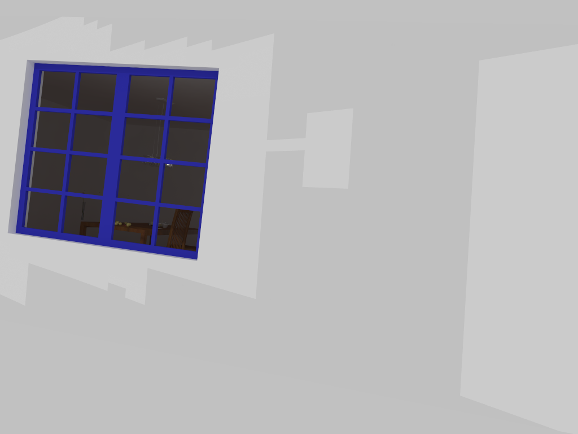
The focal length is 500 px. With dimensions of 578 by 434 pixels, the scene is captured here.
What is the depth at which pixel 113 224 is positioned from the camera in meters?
3.99

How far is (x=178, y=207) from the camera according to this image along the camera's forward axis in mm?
3833

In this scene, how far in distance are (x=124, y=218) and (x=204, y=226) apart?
258 inches

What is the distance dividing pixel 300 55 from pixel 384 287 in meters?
1.72

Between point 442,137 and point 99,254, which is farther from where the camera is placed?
point 99,254

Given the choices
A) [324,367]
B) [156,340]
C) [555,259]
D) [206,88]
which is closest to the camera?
[555,259]

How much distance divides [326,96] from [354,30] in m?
0.48

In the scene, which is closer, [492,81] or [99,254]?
[492,81]

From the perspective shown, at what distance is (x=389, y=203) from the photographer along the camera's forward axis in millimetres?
3360

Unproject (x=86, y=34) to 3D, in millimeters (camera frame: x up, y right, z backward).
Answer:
(1444, -1605, -3971)

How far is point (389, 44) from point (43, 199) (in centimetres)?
677

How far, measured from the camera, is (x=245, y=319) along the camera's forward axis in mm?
3592

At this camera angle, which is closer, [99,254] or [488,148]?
[488,148]

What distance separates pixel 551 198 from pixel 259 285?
78.2 inches

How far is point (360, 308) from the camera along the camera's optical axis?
134 inches

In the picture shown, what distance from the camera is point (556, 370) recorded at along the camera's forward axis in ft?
10.1

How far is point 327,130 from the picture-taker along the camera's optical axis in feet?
11.4

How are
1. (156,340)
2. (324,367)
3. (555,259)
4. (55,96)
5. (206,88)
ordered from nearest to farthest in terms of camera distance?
(555,259) < (324,367) < (156,340) < (206,88) < (55,96)

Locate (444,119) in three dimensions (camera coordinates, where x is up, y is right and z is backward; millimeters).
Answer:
(639, 1020, -3284)

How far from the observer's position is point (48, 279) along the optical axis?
401cm

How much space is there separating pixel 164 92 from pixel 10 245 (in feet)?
9.97

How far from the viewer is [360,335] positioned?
11.1 feet

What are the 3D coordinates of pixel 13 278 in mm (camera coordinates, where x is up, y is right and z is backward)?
(-501, -2254, -4092)
